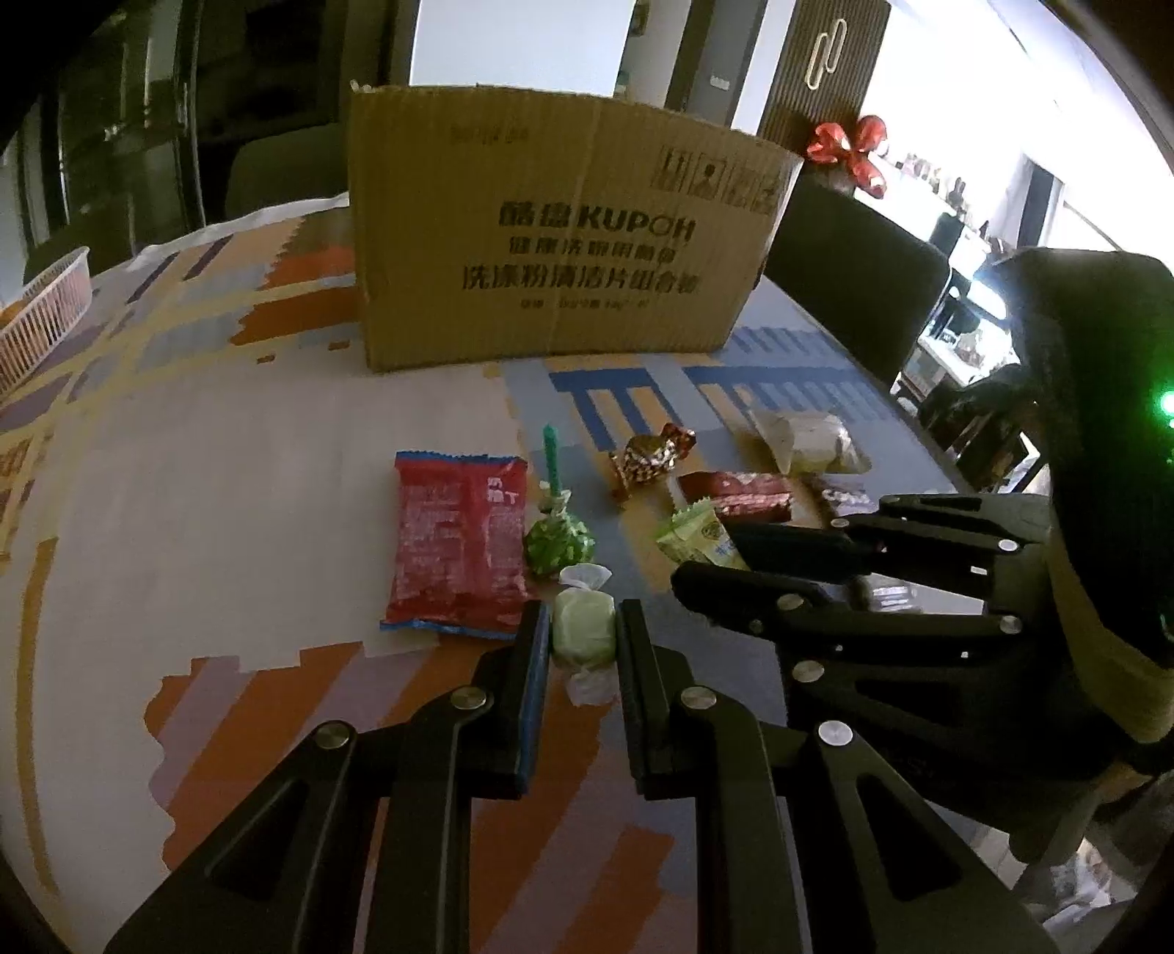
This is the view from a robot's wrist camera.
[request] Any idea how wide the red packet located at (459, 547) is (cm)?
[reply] 4.5 centimetres, roughly.
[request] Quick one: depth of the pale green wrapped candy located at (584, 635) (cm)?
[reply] Looks like 11.9 centimetres.
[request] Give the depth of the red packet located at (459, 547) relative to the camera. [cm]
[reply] It's roughly 15.2 centimetres from the lens.
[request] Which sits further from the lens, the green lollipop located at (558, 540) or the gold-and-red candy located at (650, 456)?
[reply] I'd go with the gold-and-red candy.
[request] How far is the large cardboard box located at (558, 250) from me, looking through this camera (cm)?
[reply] Depth: 19.9 centimetres.
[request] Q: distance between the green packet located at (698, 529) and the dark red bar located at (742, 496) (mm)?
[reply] About 41 millimetres, straight-line.
